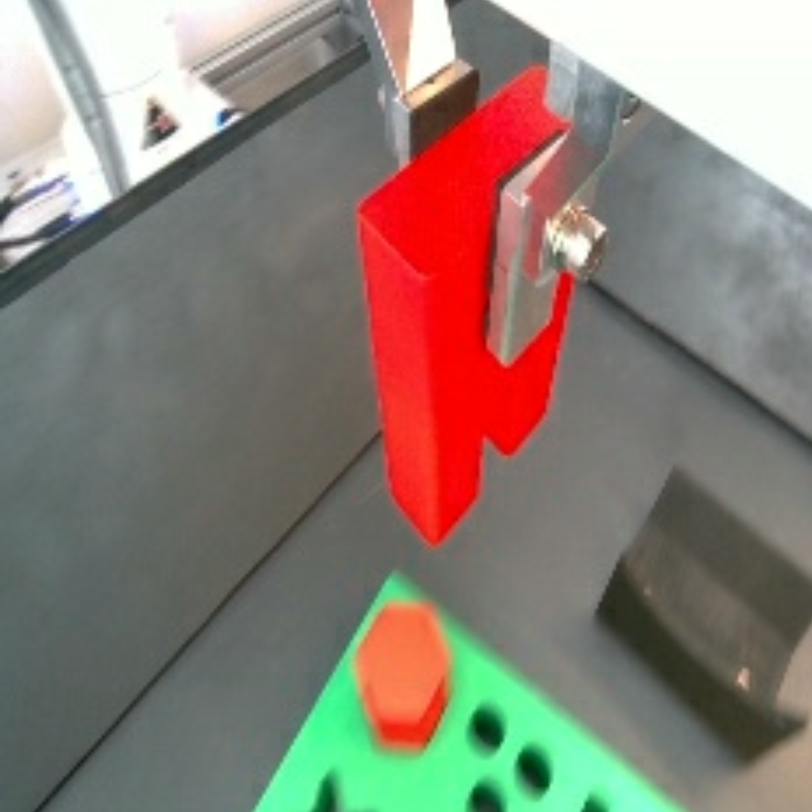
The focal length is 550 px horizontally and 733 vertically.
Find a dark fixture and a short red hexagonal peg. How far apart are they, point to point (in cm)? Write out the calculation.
Dark fixture: at (719, 610), depth ≈ 40.5 cm
Short red hexagonal peg: at (407, 670), depth ≈ 29.4 cm
Gap in the image plane ≈ 22.6 cm
Depth gap = 40.5 - 29.4 = 11.1 cm
Distance = √(gap in the image plane² + depth gap²) = √(22.6² + 11.1²) = 25.2 cm
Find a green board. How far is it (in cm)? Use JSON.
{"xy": [334, 743], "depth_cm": 32.4}
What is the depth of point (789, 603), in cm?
39.2
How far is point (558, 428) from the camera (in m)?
0.493
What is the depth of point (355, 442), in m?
0.471
